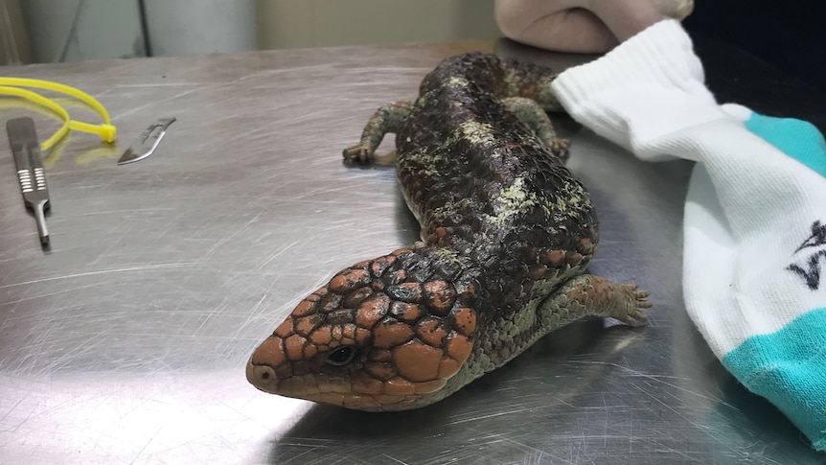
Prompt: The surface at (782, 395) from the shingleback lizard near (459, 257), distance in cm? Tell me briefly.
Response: The Euclidean distance from the surface at (782, 395) to the shingleback lizard near (459, 257) measures 13.3 cm.

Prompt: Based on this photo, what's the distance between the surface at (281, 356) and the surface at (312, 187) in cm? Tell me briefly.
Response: distance from the surface at (281, 356) to the surface at (312, 187) is roughly 18.9 cm

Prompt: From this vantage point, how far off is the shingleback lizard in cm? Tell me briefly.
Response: Seen from the camera, the shingleback lizard lies at a depth of 40.8 cm.

